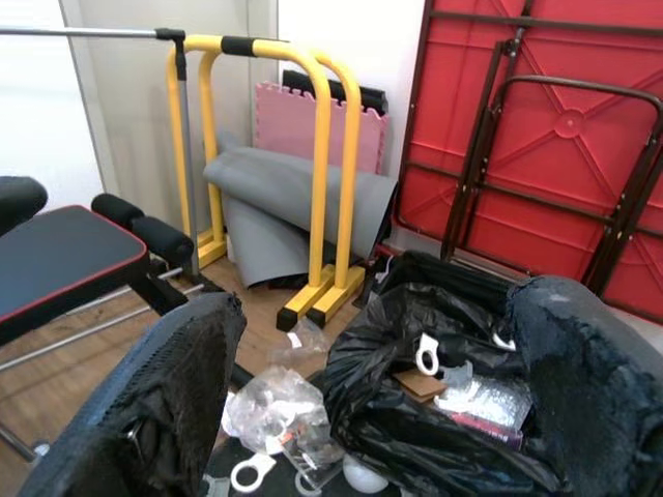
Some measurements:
The depth of the point at [22, 437] is 0.902 meters.
Checking the point at [310, 301] against the point at [431, 328], the farther from the camera turns out to be the point at [310, 301].
From the viewpoint of this photo, the point at [513, 176] is 1.121 meters away.
